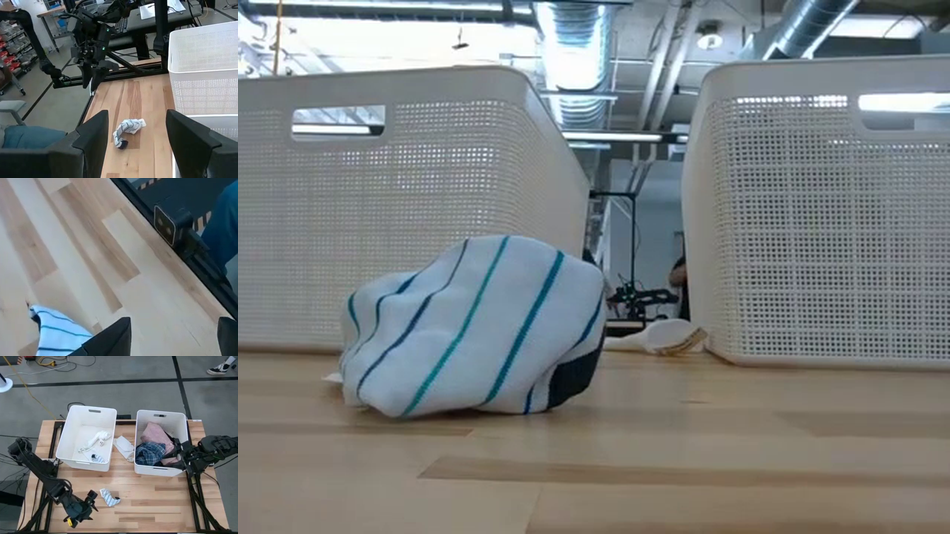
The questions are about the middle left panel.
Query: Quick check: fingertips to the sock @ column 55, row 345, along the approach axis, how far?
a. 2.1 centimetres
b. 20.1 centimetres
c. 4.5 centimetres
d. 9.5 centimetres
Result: d.
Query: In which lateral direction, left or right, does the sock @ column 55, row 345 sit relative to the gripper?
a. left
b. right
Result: a.
